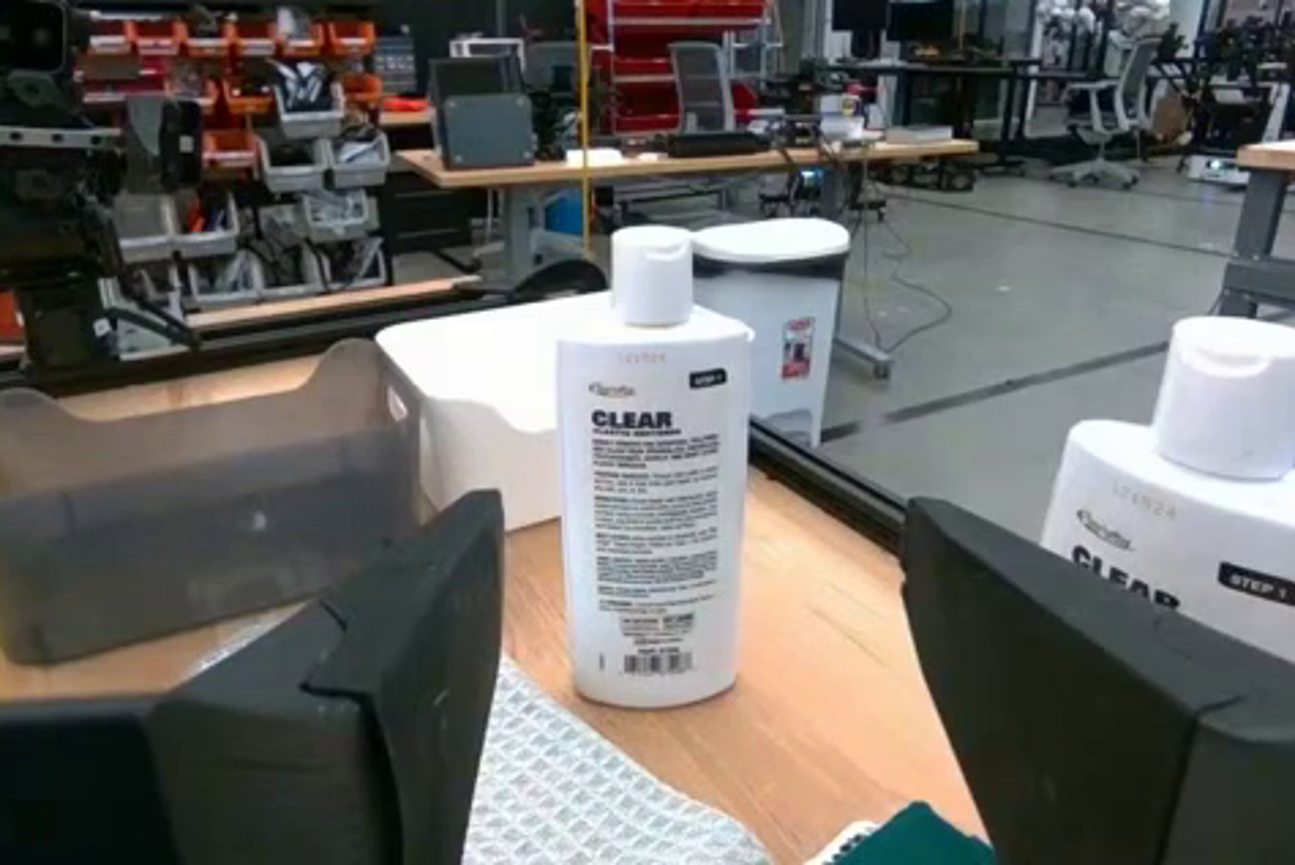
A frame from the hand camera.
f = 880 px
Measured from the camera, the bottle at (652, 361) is twenty-nine centimetres away.
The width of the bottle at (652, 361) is six centimetres.
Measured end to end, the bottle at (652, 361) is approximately eighteen centimetres.
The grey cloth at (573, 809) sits twenty-nine centimetres from the camera.
